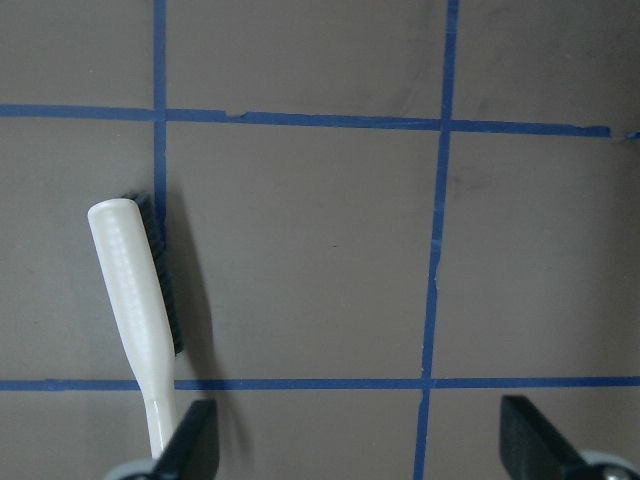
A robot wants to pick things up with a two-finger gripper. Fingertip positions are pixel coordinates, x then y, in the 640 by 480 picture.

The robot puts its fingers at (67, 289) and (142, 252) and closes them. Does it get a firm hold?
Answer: No

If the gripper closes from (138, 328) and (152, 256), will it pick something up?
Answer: No

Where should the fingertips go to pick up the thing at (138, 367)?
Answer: [[105, 318], [199, 317]]

